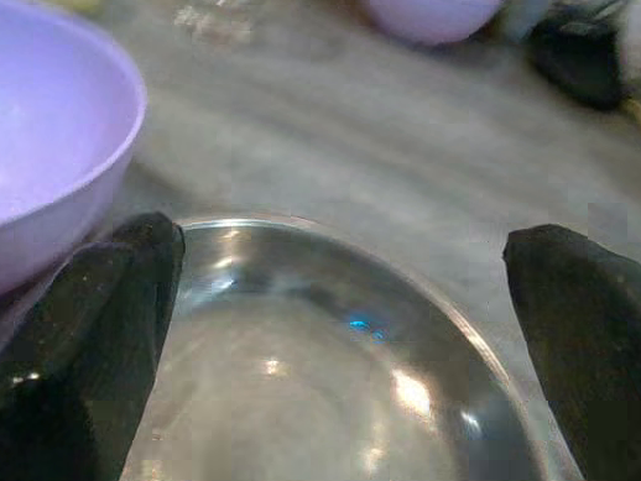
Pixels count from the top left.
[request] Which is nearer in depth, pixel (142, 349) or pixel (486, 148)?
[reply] pixel (142, 349)
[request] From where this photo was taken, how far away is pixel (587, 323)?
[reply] 7.6 cm
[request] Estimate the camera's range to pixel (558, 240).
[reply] 8.7 cm
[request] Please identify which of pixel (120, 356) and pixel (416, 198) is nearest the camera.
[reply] pixel (120, 356)
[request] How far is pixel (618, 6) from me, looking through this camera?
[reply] 45.6 cm
